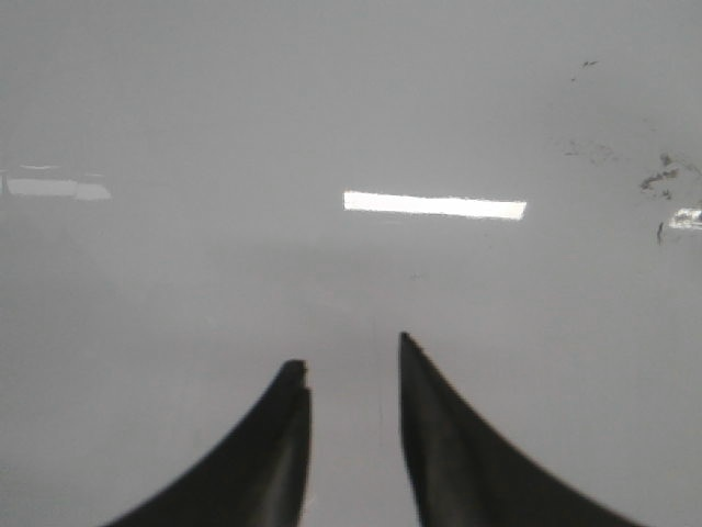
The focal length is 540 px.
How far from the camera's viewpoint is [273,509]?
7.3 cm

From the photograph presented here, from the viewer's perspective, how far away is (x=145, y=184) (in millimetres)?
375

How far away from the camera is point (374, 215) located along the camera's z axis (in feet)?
1.192

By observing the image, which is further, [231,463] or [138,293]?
[138,293]

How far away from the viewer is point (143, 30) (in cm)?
37.6

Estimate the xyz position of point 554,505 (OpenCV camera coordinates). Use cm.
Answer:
(2.4, 3.0, 6.4)

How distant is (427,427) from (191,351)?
0.313 meters

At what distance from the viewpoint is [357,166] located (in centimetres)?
36.6

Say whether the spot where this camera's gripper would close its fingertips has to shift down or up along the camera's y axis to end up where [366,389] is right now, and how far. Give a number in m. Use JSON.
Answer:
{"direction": "down", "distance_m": 0.059}

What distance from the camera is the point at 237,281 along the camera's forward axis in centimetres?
36.9

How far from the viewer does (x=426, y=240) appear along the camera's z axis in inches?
14.19

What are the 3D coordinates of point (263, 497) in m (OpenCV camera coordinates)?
(-0.010, 0.031, 0.068)

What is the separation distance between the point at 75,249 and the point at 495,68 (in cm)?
31.5

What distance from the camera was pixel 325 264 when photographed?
363 mm

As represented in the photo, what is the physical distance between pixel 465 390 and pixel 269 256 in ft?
0.515

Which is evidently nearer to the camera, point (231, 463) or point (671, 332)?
point (231, 463)

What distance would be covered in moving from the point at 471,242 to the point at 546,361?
3.56 inches

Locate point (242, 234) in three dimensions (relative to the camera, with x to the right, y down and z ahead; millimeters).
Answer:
(-71, -11, 369)

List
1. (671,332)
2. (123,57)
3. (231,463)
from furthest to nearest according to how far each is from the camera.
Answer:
(123,57) → (671,332) → (231,463)

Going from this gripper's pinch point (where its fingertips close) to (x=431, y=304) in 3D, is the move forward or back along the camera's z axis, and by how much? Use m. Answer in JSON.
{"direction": "forward", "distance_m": 0.241}

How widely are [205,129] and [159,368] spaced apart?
169 millimetres

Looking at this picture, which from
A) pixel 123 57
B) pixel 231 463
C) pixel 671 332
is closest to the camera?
pixel 231 463

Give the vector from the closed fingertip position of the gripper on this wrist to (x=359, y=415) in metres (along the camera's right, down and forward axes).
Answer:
(0.005, 0.077, 0.241)

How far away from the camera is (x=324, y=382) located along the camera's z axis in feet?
1.187

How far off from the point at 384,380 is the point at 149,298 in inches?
6.76

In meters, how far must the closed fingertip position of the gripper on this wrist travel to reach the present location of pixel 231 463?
0.045
